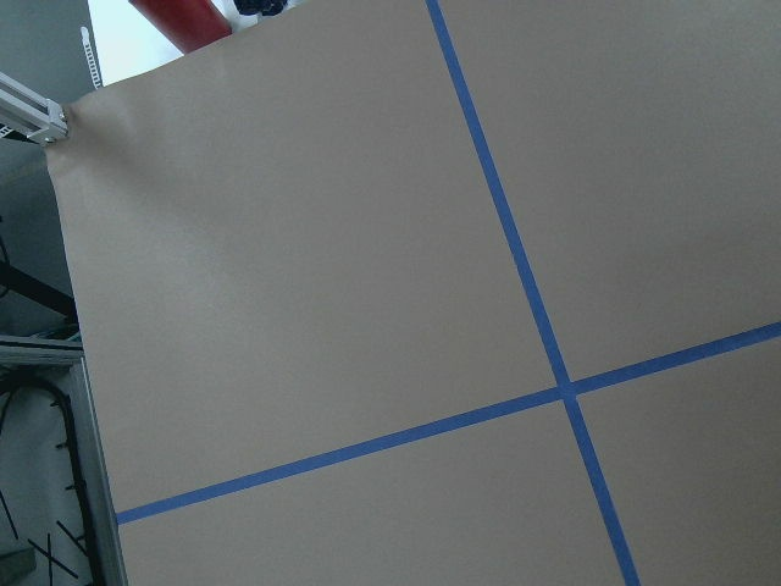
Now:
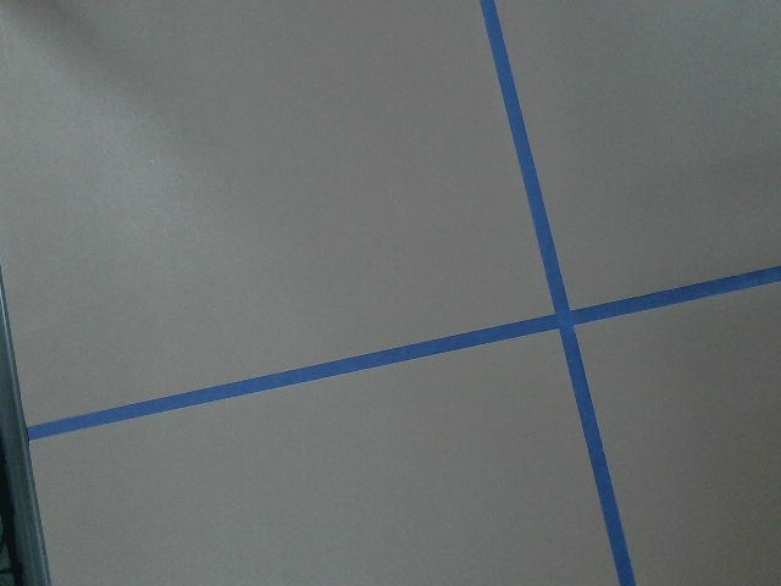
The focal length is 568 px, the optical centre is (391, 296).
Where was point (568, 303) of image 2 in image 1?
[568, 375]
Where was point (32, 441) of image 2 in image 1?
[120, 525]
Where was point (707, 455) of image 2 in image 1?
[713, 510]
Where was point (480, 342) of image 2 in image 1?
[492, 416]
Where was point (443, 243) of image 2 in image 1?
[452, 330]
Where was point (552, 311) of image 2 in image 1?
[554, 384]
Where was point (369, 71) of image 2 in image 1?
[376, 188]
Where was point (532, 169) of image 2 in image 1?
[524, 258]
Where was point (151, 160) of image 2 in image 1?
[205, 280]
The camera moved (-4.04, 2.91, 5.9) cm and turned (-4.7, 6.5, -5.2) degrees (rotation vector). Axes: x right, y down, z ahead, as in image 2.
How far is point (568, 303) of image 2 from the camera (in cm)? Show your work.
Match in image 1: (568, 375)
Lens distortion: small
Without the rotation = (568, 375) rotated by (4.7, -6.5, 5.2) degrees = (493, 339)
Parallax in x = 493 - 568 = -75 px
Pixels from centre = 493 - 391 = 102 px
Depth = (focal length · move right - pixels from centre · move ahead) / parallax = (568 · (-4.04) - 102 · 5.9) / (-75) = (-2294.72 - 601.8) / (-75) = -2896.52 / (-75) = 38.6 cm
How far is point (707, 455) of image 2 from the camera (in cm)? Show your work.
Match in image 1: (713, 510)
Lens distortion: small
Without the rotation = (713, 510) rotated by (4.7, -6.5, 5.2) degrees = (609, 472)
Parallax in x = 609 - 707 = -98 px
Pixels from centre = 609 - 391 = 218 px
Depth = (focal length · move right - pixels from centre · move ahead) / parallax = (568 · (-4.04) - 218 · 5.9) / (-98) = (-2294.72 - 1286.2) / (-98) = -3580.92 / (-98) = 36.5 cm
